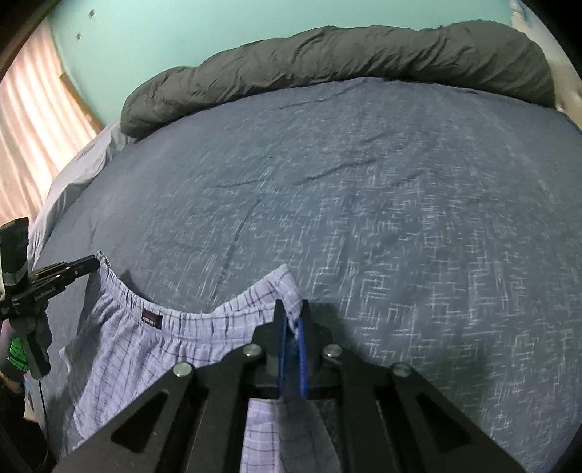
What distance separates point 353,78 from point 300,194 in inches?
17.01

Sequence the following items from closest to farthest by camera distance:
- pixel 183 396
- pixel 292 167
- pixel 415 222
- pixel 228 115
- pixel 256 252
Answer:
pixel 183 396 < pixel 415 222 < pixel 256 252 < pixel 292 167 < pixel 228 115

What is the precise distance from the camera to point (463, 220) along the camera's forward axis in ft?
0.552

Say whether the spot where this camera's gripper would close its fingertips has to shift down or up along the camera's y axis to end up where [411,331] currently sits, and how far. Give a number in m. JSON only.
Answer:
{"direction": "down", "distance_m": 0.022}

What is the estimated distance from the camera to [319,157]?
281mm

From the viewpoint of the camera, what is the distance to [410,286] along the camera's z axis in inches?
6.09

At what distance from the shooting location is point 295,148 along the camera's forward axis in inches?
12.24

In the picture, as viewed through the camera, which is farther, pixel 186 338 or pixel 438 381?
pixel 186 338

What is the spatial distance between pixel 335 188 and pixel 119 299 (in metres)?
0.291

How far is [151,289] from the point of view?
23.3 centimetres

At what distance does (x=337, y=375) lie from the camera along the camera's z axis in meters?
0.073

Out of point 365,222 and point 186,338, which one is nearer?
point 186,338

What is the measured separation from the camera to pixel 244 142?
36.9 cm

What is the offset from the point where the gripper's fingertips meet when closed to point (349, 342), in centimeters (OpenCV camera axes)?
(4.0, 2.9, 1.7)

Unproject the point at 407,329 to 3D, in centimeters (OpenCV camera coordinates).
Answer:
(8.3, 5.7, 13.8)

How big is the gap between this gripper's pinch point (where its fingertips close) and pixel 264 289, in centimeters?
4.2

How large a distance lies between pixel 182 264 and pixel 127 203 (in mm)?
314

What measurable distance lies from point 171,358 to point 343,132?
14.28 inches

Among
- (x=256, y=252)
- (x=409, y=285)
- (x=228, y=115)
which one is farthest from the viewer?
(x=228, y=115)

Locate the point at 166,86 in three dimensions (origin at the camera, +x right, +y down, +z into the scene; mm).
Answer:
(-468, -611, 573)

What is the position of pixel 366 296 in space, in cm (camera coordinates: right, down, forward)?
(5.8, 3.6, 16.2)

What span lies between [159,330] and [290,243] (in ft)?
0.491

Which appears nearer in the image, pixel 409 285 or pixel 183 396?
pixel 183 396

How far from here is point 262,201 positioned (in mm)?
261

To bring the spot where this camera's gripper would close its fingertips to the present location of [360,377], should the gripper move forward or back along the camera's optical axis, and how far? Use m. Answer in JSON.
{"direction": "back", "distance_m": 0.063}

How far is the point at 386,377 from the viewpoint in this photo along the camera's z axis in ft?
0.212

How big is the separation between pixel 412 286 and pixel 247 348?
133mm
